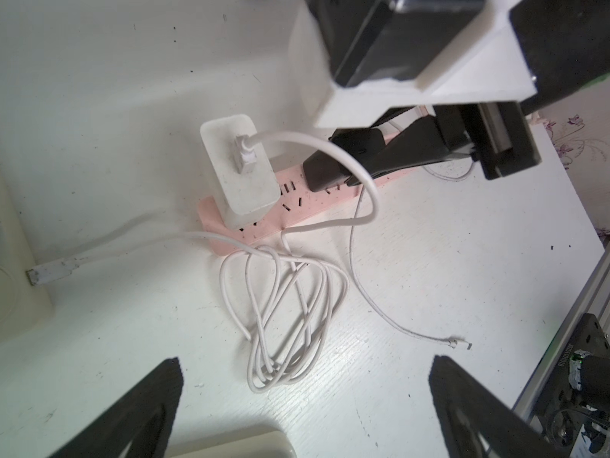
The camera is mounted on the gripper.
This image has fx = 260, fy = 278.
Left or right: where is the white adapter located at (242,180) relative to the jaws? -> Looks like left.
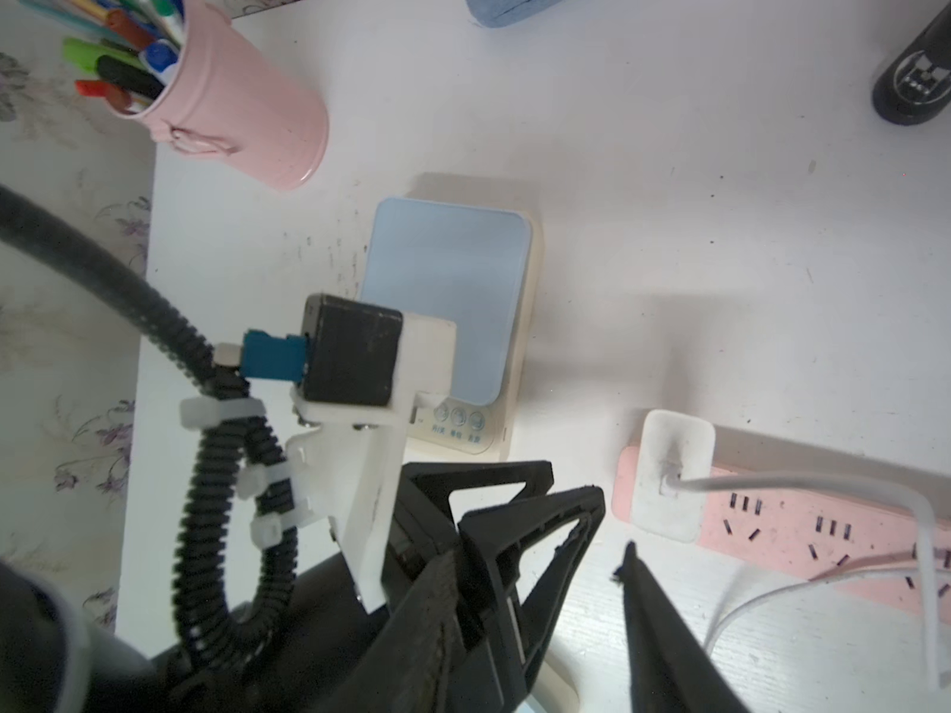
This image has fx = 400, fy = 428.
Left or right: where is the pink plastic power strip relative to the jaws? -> Looks like right.
